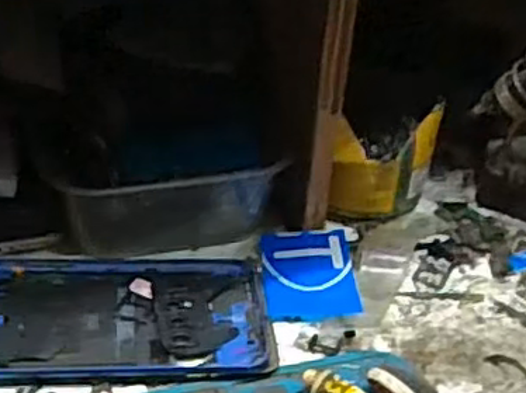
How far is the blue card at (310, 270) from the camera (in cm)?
39.0
